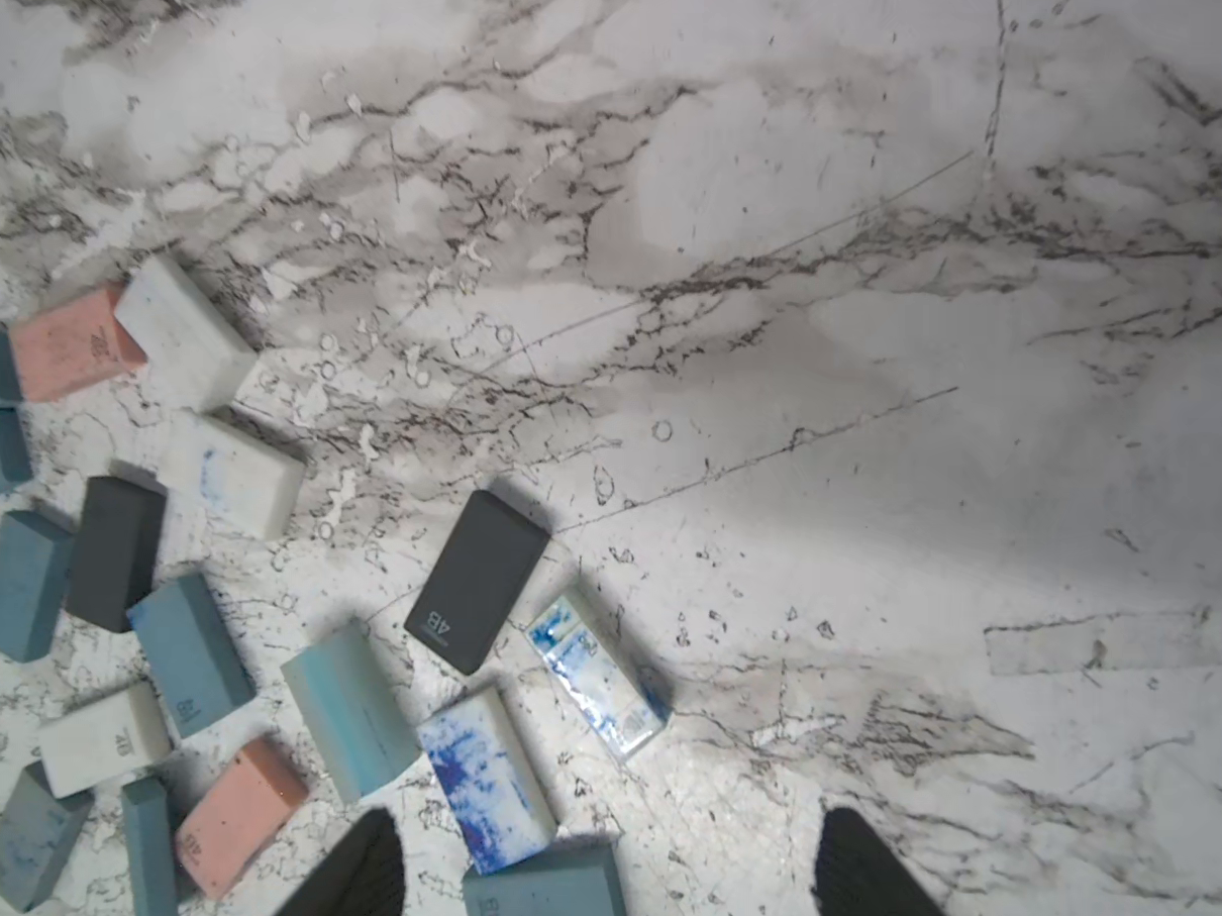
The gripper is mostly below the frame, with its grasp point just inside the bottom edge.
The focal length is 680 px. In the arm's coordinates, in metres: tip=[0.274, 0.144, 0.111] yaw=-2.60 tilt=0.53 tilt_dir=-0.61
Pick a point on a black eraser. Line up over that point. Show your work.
Black eraser: at (494, 546)
Going straight down, the gripper lands at: (701, 674)
Error right in the picture ≈ -0.058 m
Error up in the picture ≈ 0.032 m
Picture right, in the arm's axes = (cos(yaw), sin(yaw)) = (cos(-2.60), sin(-2.60)) = (-0.857, -0.516)
Picture up, in the arm's axes = (-sin(yaw), cos(yaw)) = (0.516, -0.857)
Move = error right × picture right + error up × picture up = -0.058 × (-0.857, -0.516) + 0.032 × (0.516, -0.857) = (0.066, 0.003) m
New position = tip + move = (0.274, 0.144) + (0.066, 0.003) = (0.340, 0.147) m
Length of the move = √(0.066² + 0.003²) = 0.066 m
Already lined up (within 0.02 m)? 0.066 ≥ 0.02, so no
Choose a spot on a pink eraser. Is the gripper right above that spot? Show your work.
Pink eraser: at (259, 790)
Going straight down, the gripper lands at: (701, 674)
Error right in the picture ≈ -0.138 m
Error up in the picture ≈ -0.041 m
Picture right, in the arm's axes = (cos(yaw), sin(yaw)) = (cos(-2.60), sin(-2.60)) = (-0.857, -0.516)
Picture up, in the arm's axes = (-sin(yaw), cos(yaw)) = (0.516, -0.857)
Move = error right × picture right + error up × picture up = -0.138 × (-0.857, -0.516) + (-0.041) × (0.516, -0.857) = (0.097, 0.106) m
New position = tip + move = (0.274, 0.144) + (0.097, 0.106) = (0.371, 0.250) m
Length of the move = √(0.097² + 0.106²) = 0.144 m
Lined up (within 0.02 m)? 0.144 ≥ 0.02, so no
